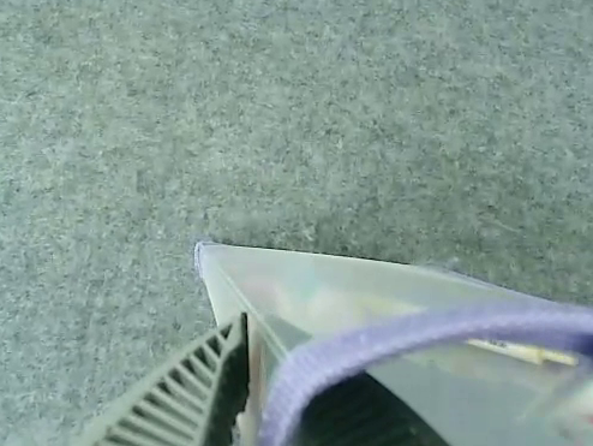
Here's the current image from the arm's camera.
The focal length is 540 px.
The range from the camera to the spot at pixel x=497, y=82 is 34.6 centimeters.
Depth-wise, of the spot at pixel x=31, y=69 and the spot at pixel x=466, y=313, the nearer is the spot at pixel x=466, y=313.
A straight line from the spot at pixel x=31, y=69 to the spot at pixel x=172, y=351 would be 18.0 centimeters long.
